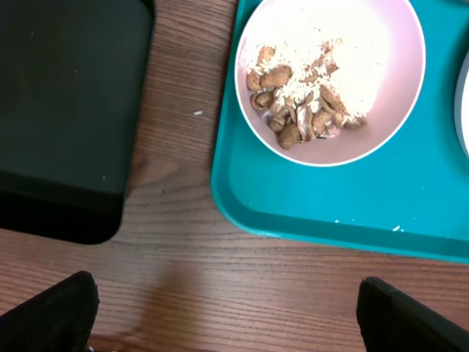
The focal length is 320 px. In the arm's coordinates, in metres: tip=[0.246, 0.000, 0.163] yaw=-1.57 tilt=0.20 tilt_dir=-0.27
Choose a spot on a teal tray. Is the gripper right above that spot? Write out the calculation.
Teal tray: pixel (415, 189)
Going straight down, the gripper lands at: (217, 167)
Offset right in the image ~ 0.171 m
Offset up in the image ~ -0.023 m
Image right, in the arm's axes = (cos(yaw), sin(yaw)) = (cos(-1.57), sin(-1.57)) = (0.001, -1.000)
Image up, in the arm's axes = (-sin(yaw), cos(yaw)) = (1.000, 0.001)
Move = offset right * image right + offset up * image up = 0.171 * (0.001, -1.000) + (-0.023) * (1.000, 0.001) = (-0.023, -0.171) m
Goal = tip + move = (0.246, 0.000) + (-0.023, -0.171) = (0.223, -0.171) m
Length of the move = sqrt((-0.023)**2 + (-0.171)**2) = 0.173 m
Lined up (within 0.02 m)? 0.173 >= 0.02, so no
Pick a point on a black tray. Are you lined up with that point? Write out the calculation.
Black tray: pixel (30, 65)
Going straight down, the gripper lands at: (217, 167)
Offset right in the image ~ -0.136 m
Offset up in the image ~ 0.075 m
Image right, in the arm's axes = (cos(yaw), sin(yaw)) = (cos(-1.57), sin(-1.57)) = (0.001, -1.000)
Image up, in the arm's axes = (-sin(yaw), cos(yaw)) = (1.000, 0.001)
Move = offset right * image right + offset up * image up = -0.136 * (0.001, -1.000) + 0.075 * (1.000, 0.001) = (0.075, 0.136) m
Goal = tip + move = (0.246, 0.000) + (0.075, 0.136) = (0.321, 0.136) m
Length of the move = sqrt(0.075**2 + 0.136**2) = 0.155 m
Lined up (within 0.02 m)? 0.155 >= 0.02, so no
